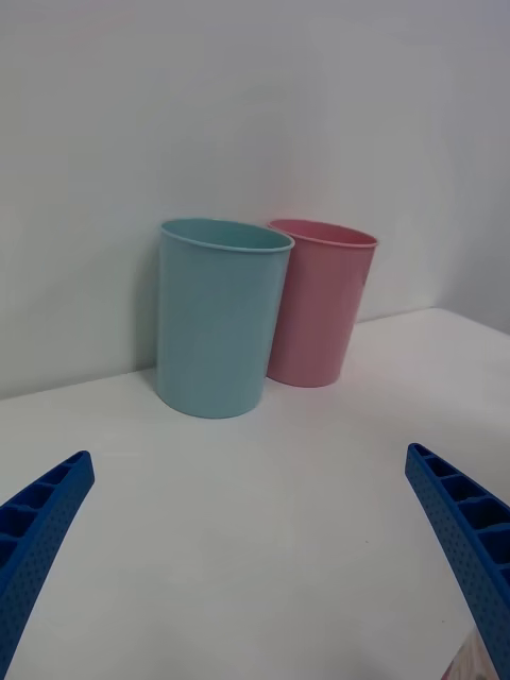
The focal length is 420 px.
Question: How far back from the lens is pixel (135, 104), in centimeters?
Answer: 46.7

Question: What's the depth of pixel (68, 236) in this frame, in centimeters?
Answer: 48.2

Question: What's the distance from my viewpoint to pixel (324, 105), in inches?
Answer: 24.3

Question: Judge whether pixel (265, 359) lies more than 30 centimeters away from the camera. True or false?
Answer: true

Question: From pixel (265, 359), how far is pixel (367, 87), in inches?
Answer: 18.2

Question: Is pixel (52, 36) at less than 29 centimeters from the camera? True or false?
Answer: false

